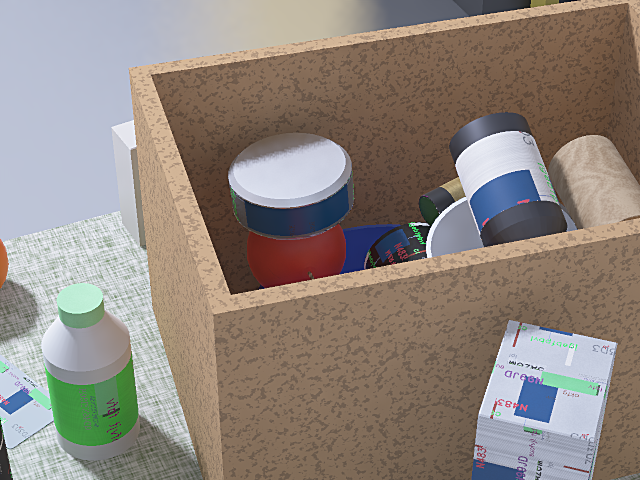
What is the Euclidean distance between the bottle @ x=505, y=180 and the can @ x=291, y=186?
The distance from the bottle @ x=505, y=180 to the can @ x=291, y=186 is 147 millimeters.
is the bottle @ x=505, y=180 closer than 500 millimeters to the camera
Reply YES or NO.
NO.
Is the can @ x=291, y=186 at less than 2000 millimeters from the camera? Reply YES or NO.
YES.
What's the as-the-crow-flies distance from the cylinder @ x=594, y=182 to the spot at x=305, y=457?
A string stretched from the cylinder @ x=594, y=182 to the spot at x=305, y=457 would measure 253 millimeters.
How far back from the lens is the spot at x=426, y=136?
From the viewpoint of this photo, the spot at x=426, y=136 is 1045 millimeters away.
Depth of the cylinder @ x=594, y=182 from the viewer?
As far as I can tell, the cylinder @ x=594, y=182 is 891 millimeters from the camera.
